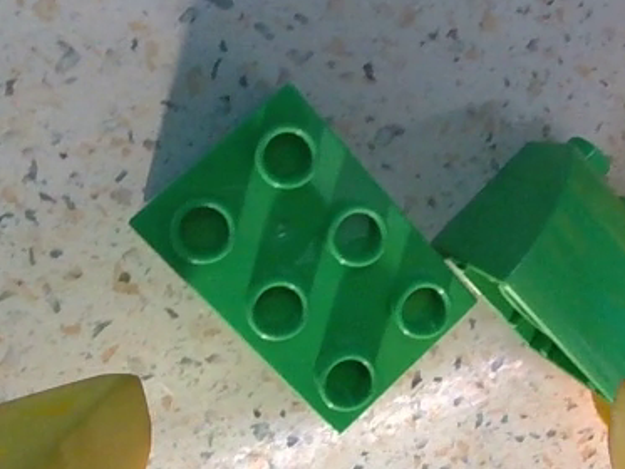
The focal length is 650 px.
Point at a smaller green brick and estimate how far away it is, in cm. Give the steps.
Pixel: (280, 228)
Endpoints: (210, 154), (410, 366)
Size in pixels = √((410 − 210)² + (366 − 154)²) = 291 px
Physical size ≈ 4.6 cm
Distance from the camera = focal length × physical size / size in pixels = 650 × 4.6 / 291 = 10.3 cm
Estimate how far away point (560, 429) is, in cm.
13.6
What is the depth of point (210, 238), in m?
0.096
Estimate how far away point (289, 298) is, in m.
0.099
